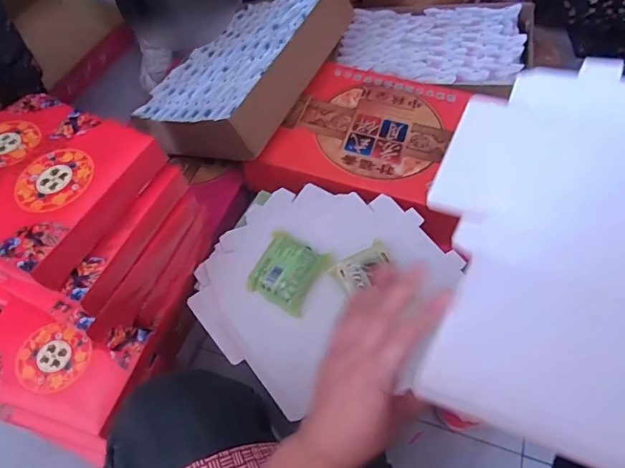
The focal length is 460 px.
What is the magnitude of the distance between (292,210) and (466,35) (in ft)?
2.230

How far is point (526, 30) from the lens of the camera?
1085 mm

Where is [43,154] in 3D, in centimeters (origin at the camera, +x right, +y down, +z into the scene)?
(-31.0, -9.1, 52.9)

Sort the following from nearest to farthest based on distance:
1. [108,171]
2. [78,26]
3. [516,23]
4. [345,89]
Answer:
[108,171] → [345,89] → [516,23] → [78,26]

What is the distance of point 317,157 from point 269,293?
1.060ft

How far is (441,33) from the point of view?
1118 mm

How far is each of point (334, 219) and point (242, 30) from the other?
54.9 cm

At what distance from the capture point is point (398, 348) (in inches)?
12.75

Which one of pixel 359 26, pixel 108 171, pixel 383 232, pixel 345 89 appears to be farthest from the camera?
pixel 359 26

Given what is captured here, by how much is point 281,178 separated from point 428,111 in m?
0.352

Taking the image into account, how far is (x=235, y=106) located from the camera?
80.5 cm

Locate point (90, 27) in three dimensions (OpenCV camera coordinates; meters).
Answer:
(-0.697, -0.650, 1.443)

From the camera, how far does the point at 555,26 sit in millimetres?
1333

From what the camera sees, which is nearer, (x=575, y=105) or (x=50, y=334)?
(x=575, y=105)

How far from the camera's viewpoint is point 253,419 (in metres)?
0.449

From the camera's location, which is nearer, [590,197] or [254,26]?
[590,197]

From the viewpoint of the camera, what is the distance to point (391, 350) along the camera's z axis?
32.5 centimetres

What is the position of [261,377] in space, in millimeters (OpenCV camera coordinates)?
(-71, 199, 635)

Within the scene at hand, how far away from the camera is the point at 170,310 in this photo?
0.678 metres

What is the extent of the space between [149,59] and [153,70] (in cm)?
3.8

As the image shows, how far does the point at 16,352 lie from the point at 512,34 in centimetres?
116.4

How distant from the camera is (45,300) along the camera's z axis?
527 millimetres

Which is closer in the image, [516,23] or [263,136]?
[263,136]
